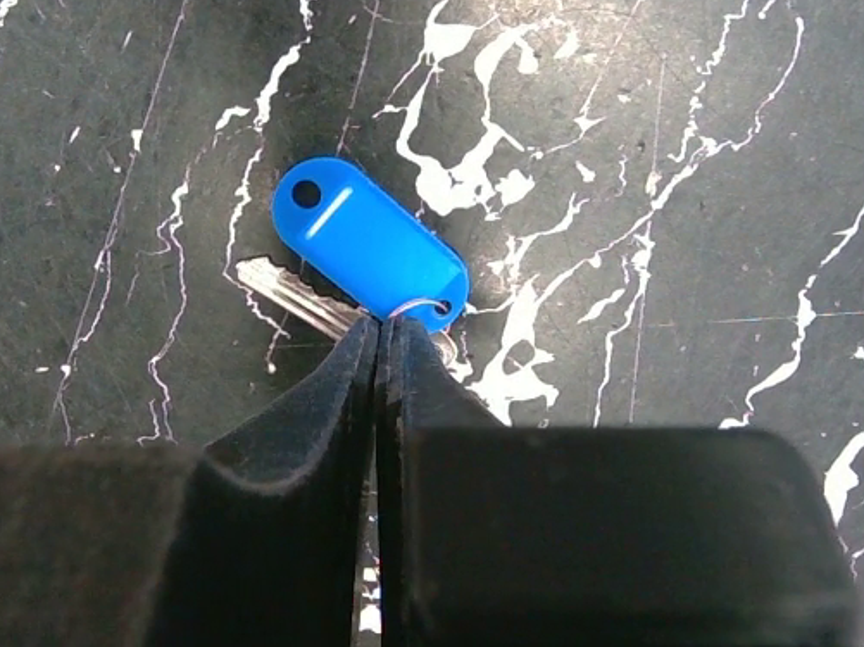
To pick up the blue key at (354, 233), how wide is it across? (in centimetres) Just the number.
2.1
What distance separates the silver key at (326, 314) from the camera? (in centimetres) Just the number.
15.3
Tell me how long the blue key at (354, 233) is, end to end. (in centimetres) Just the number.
4.7
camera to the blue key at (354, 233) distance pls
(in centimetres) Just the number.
13.9
